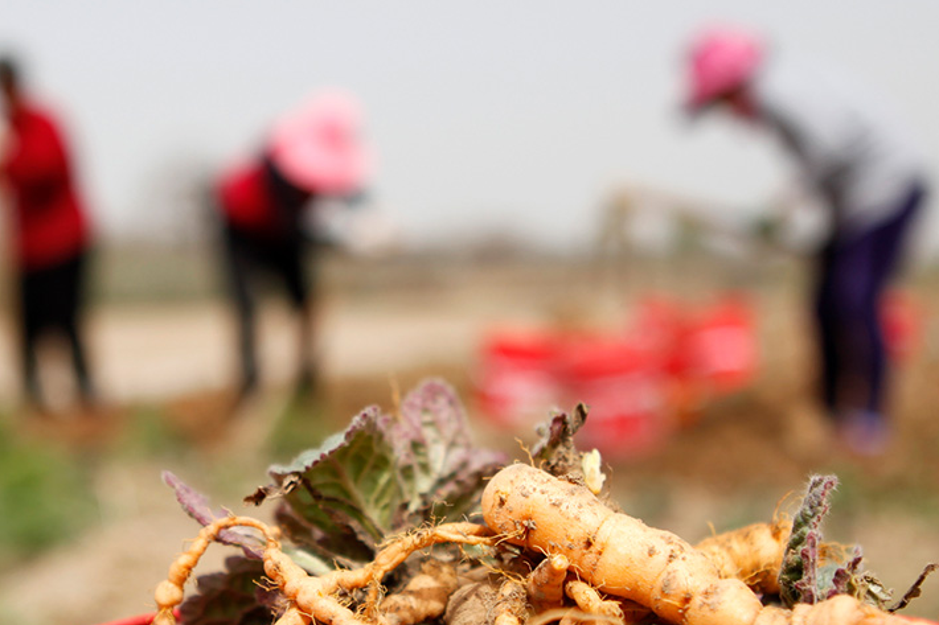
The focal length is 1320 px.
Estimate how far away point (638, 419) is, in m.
4.755
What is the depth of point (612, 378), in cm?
462.9
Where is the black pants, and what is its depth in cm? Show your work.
Pixel: (860, 308)
Edge pixels: (839, 412), (917, 185)
Size in pixels = sqrt((917 - 839)**2 + (412 - 185)**2) = 240 px
Real size ~ 77.0 cm
Distance = focal length * real size / size in pixels = 1320 * 77.0 / 240 = 423.5 cm
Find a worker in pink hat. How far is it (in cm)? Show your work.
Pixel: (847, 193)
Edge pixels: (761, 38), (882, 447)
Size in pixels = sqrt((882 - 761)**2 + (447 - 38)**2) = 427 px
Real size ~ 136.4 cm
Distance = focal length * real size / size in pixels = 1320 * 136.4 / 427 = 421.7 cm
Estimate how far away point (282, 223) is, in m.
4.902
